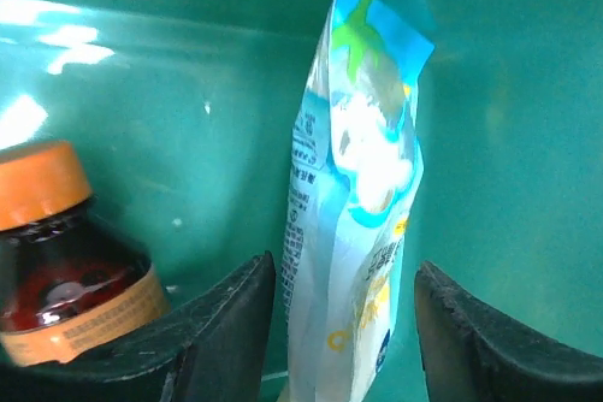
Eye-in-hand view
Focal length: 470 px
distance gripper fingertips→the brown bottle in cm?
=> 7.5 cm.
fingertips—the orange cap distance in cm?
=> 8.6 cm.
